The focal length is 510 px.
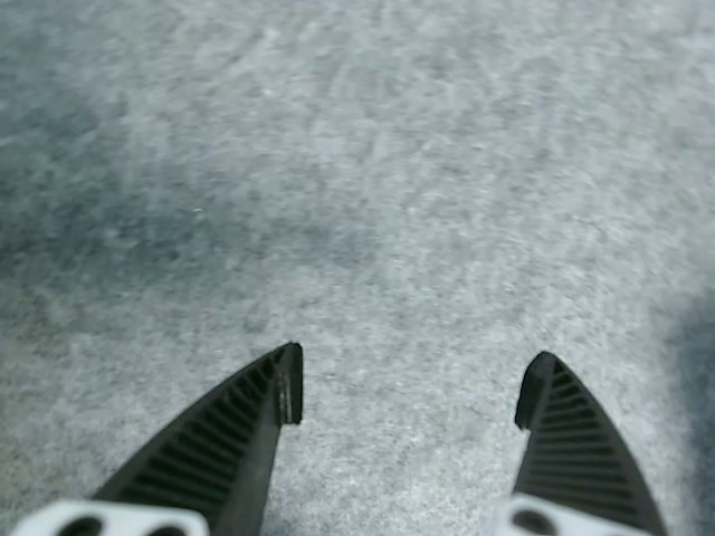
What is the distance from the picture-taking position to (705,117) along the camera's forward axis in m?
0.179

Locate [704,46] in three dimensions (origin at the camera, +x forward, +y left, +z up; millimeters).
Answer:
(178, -124, 76)

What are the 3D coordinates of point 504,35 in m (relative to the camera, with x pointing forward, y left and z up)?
(0.180, -0.054, 0.081)

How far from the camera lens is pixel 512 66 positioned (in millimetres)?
181

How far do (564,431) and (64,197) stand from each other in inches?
7.20

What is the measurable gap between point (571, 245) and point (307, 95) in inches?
4.32

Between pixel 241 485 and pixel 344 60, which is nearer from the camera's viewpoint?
pixel 241 485

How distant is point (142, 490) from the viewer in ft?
0.258

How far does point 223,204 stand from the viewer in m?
0.188

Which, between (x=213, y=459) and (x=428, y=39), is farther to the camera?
(x=428, y=39)

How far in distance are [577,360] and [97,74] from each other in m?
0.204

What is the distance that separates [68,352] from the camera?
0.193 m

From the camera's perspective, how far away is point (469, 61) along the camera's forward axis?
0.597 feet

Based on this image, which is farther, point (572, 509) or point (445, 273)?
point (445, 273)

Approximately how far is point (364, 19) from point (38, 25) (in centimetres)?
12.0

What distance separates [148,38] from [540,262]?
16.4 centimetres

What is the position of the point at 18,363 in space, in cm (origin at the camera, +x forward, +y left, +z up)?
(19.3, 12.6, -3.8)

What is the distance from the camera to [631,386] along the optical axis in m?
0.188

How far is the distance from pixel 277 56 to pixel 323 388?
12.3 centimetres

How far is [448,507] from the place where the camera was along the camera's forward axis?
0.635ft

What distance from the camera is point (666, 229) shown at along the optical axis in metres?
0.183
